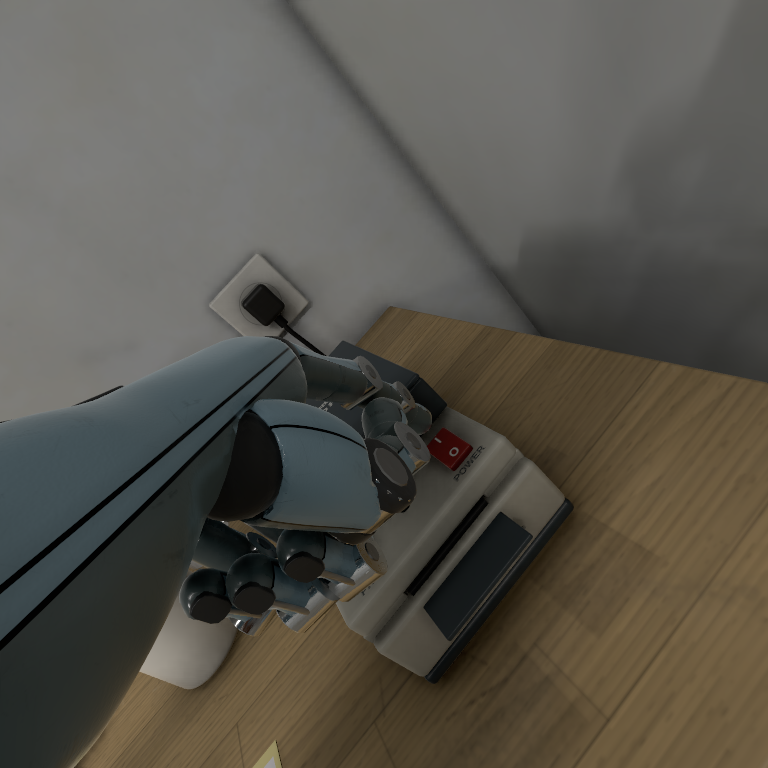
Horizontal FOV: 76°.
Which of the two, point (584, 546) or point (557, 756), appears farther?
point (584, 546)

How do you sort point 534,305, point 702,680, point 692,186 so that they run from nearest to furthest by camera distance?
point 702,680
point 692,186
point 534,305

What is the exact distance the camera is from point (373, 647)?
301 mm

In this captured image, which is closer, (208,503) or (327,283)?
(208,503)

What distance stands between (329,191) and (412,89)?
0.148 meters

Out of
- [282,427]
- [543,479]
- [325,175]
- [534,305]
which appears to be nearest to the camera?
[282,427]

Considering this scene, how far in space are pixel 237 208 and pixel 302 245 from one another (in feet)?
0.273

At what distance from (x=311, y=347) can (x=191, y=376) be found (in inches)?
19.70

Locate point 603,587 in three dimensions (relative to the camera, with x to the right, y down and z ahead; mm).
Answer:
(104, 96, 232)

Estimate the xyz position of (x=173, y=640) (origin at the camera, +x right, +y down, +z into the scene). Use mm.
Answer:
(-158, 193, 368)

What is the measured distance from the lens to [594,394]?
31.2 centimetres

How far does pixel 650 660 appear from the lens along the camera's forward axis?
201 mm

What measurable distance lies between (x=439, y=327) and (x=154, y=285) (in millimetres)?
316

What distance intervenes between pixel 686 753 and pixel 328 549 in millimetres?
154

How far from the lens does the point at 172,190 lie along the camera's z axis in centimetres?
52.5

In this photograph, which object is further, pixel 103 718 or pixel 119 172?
pixel 119 172

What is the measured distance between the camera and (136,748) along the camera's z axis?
1.305ft

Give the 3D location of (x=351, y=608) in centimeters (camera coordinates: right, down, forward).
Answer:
(-1.6, 10.8, 23.6)

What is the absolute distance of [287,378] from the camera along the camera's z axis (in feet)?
0.440

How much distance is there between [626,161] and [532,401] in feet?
0.688

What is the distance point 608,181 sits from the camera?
41.5cm

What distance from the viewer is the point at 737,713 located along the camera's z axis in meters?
0.173

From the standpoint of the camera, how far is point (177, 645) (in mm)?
370
